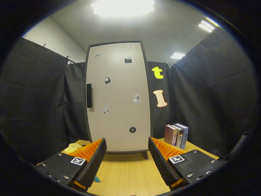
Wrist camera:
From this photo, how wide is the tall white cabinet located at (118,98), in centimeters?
31.6cm

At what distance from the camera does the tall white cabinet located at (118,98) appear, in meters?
0.431m

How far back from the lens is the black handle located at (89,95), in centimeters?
41.7cm

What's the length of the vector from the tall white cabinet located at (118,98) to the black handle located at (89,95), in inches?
5.7in

